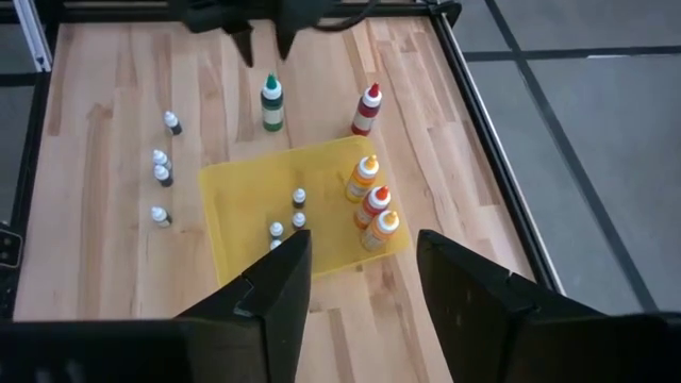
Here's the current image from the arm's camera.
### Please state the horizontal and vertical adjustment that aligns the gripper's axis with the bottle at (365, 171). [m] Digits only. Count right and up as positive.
[0.026, -0.088]

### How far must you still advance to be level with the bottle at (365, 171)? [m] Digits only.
0.358

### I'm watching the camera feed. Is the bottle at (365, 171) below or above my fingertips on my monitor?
above

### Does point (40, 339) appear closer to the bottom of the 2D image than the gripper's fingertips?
yes

